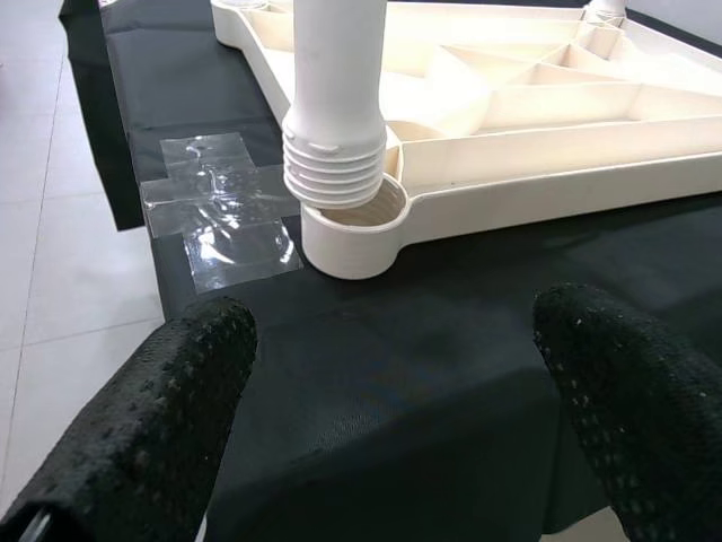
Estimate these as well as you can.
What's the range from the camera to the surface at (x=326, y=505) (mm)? That's 155 mm.
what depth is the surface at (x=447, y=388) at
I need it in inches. Looks like 6.9 in.
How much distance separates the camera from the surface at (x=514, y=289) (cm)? I'd say 21.7 cm.
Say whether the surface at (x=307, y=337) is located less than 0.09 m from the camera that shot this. nope
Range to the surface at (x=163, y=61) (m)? Looks like 0.374 m.
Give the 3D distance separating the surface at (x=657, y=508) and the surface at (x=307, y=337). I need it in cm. ~14.1 cm
